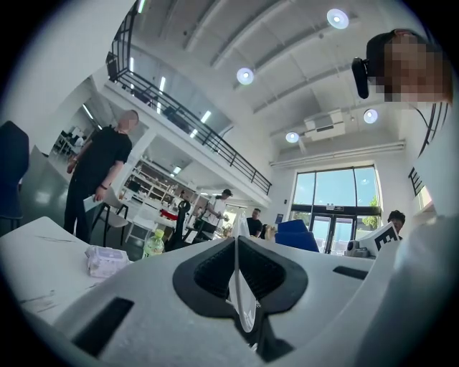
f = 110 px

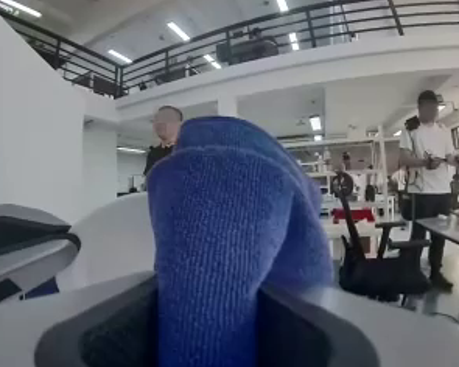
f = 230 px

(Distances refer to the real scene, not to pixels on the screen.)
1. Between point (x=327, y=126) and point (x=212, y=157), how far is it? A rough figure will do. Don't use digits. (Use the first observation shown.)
three hundred ninety centimetres
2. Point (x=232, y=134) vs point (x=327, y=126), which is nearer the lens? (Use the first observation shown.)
point (x=327, y=126)
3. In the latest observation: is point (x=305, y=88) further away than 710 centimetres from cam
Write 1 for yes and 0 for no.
0
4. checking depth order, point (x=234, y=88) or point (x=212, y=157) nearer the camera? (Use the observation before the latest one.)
point (x=212, y=157)
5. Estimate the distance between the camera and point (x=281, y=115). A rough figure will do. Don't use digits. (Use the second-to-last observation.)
four hundred twenty-nine centimetres
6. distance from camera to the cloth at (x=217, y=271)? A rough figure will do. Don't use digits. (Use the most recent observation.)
nine centimetres
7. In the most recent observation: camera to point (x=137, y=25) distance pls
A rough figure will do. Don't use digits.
five hundred thirty-one centimetres
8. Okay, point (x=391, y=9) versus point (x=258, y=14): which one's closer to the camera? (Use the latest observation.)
point (x=391, y=9)
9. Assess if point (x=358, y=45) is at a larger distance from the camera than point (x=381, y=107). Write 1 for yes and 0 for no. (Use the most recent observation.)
0
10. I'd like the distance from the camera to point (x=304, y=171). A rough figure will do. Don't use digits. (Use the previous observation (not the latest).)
four hundred seventy-seven centimetres
